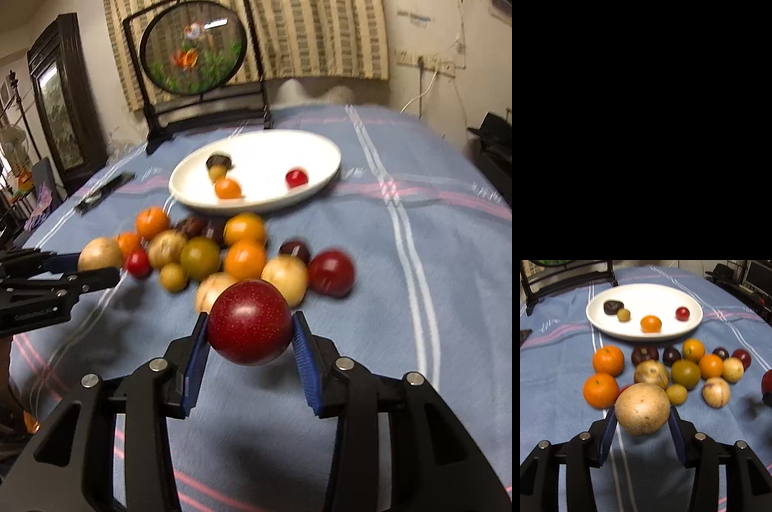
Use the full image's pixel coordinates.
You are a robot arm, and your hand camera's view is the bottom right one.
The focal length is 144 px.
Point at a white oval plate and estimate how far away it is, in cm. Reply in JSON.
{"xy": [693, 305], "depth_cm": 29.9}
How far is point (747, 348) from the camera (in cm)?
25.2
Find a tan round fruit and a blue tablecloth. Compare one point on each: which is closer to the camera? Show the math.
Tan round fruit: pixel (642, 408), depth ≈ 10.0 cm
Blue tablecloth: pixel (536, 411), depth ≈ 16.3 cm
Depths: 10.0 < 16.3
Closer to the camera: tan round fruit
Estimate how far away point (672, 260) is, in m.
0.95
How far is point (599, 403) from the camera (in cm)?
15.8
